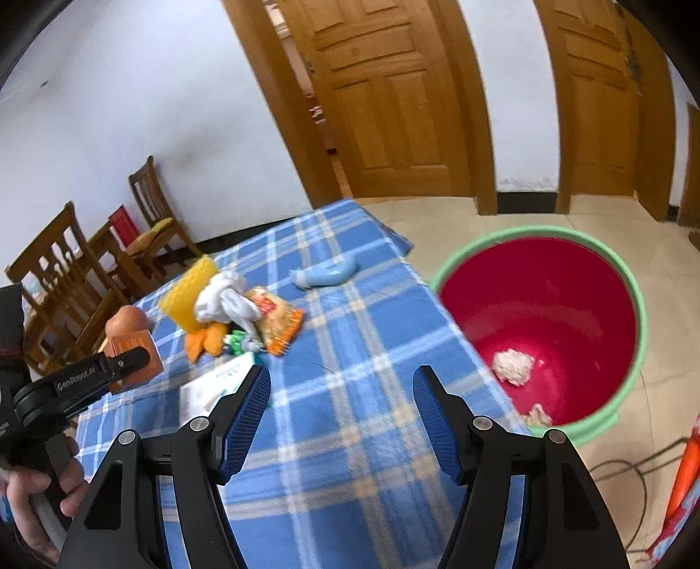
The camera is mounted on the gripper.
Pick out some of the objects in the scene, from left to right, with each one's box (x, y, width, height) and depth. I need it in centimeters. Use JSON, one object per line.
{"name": "round brown object", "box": [105, 305, 45, 32], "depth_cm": 30.3}
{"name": "wooden chair", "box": [127, 155, 76, 128], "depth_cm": 142.9}
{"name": "yellow sponge", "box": [158, 255, 61, 78], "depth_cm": 23.8}
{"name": "white box", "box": [179, 352, 77, 74], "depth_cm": 20.1}
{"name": "orange plush toy", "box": [185, 322, 43, 41], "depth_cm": 25.5}
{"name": "white cloth", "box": [194, 271, 68, 70], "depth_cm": 23.2}
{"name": "green toy", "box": [224, 330, 23, 26], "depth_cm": 24.1}
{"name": "orange snack package", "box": [245, 286, 59, 70], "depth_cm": 24.4}
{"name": "blue tube", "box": [290, 254, 68, 35], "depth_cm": 27.6}

